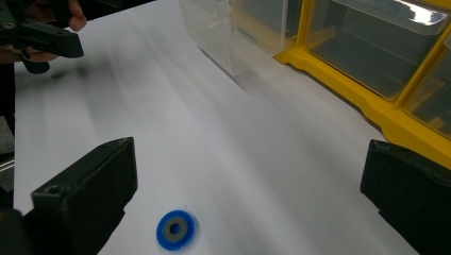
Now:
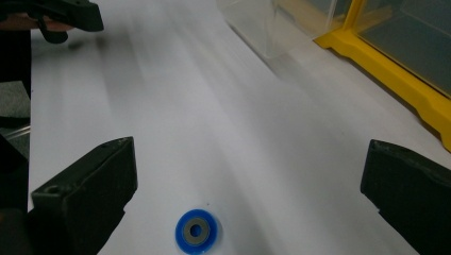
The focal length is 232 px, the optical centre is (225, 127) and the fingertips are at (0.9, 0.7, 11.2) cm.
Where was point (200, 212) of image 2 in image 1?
[179, 213]
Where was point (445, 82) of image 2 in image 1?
[377, 84]
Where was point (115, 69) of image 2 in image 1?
[97, 94]
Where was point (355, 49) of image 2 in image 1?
[308, 63]
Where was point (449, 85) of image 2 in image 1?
[381, 87]
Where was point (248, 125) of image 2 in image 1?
[221, 134]
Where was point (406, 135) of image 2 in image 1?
[355, 131]
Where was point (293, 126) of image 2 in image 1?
[260, 132]
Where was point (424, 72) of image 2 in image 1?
[362, 78]
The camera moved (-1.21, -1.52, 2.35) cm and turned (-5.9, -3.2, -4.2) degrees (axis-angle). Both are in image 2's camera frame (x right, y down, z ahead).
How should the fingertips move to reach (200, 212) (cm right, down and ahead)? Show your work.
In image 1: (179, 213)
Lens distortion: small
Corrected for the turn = (179, 213) rotated by (5.9, 3.2, 4.2) degrees = (188, 183)
Parallax in y = 183 - 212 = -29 px
Pixels from centre = 183 - 127 = 56 px
Depth = (focal length * move down - pixels from centre * move ahead) / parallax = (232 * (-1.52) - 56 * 2.35) / (-29) = (-352.64 - 131.6) / (-29) = -484.24 / (-29) = 16.7 cm
Right of the camera = (x - centre x) * depth / focal length = (200 - 225) * 16.7 / 232 = -1.8 cm
Down from the camera = (y - centre y) * depth / focal length = (212 - 127) * 16.7 / 232 = 6.1 cm
From the fingertips = (right, down, depth) - fingertips = (-1.8, 6.1, 16.7) - (0.9, 0.7, 11.2) = (-2.7, 5.4, 5.5) cm
Between the fingers? no
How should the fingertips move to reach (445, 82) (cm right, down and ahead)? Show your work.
In image 1: (377, 84)
Lens distortion: small
Corrected for the turn = (377, 84) rotated by (5.9, 3.2, 4.2) degrees = (404, 69)
Parallax in x = 404 - 445 = -41 px
Pixels from centre = 404 - 225 = 179 px
Depth = (focal length * move right - pixels from centre * move ahead) / parallax = (232 * (-1.21) - 179 * 2.35) / (-41) = (-280.72 - 420.65) / (-41) = -701.37 / (-41) = 17.1 cm
Right of the camera: about 16.4 cm
Down from the camera: about -3.4 cm
From the fingertips = (right, down, depth) - fingertips = (16.4, -3.4, 17.1) - (0.9, 0.7, 11.2) = (15.5, -4.1, 5.9) cm
Between the fingers? no
